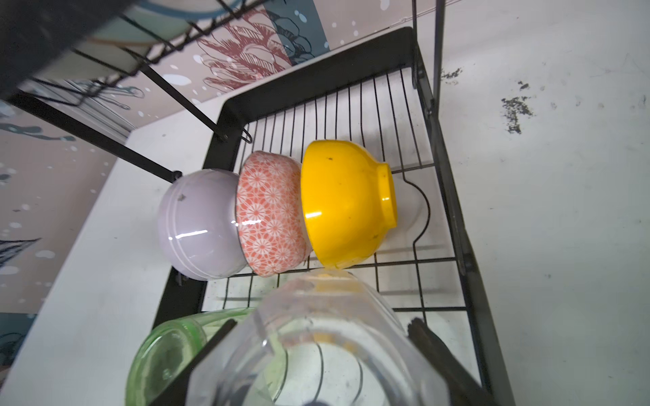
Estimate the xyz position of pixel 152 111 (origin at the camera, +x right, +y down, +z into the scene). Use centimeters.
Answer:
(-47.0, -22.6, 62.2)

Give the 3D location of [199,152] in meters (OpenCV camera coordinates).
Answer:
(-0.247, -0.088, 0.455)

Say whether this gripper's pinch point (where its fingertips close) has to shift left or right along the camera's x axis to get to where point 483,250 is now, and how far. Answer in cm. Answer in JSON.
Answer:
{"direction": "right", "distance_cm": 14.4}

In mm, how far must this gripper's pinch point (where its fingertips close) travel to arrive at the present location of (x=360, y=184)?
96

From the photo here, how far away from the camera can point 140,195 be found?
47.9cm

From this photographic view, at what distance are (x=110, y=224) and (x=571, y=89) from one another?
0.759 m

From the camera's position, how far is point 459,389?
0.060 m

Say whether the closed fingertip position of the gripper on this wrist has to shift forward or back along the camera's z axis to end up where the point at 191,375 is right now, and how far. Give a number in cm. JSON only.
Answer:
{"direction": "back", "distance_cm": 3.0}

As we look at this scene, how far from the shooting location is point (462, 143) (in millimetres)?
252

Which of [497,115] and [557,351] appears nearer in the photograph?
[557,351]

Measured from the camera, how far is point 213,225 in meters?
0.206

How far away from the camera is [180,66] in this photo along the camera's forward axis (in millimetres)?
510

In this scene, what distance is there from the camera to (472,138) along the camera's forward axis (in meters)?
0.250

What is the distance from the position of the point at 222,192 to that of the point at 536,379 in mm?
283

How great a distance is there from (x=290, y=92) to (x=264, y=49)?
0.200 meters

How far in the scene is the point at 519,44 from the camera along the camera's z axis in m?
0.275

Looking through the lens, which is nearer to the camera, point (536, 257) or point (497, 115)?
point (536, 257)

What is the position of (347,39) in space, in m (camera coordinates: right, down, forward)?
(0.045, -0.288, 0.438)

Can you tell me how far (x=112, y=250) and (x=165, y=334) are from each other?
40.3 centimetres

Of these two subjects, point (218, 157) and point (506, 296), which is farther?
point (218, 157)

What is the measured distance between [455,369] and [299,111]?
0.354 m

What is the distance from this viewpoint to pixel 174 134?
53.2 cm

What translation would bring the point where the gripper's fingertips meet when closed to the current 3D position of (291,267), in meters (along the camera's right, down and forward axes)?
(-0.028, 0.008, 0.115)

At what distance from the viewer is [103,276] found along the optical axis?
414 millimetres

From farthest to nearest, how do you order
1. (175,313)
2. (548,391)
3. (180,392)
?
(175,313)
(548,391)
(180,392)

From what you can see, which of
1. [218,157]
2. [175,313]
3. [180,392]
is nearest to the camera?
[180,392]

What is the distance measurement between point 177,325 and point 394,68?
1.146 feet
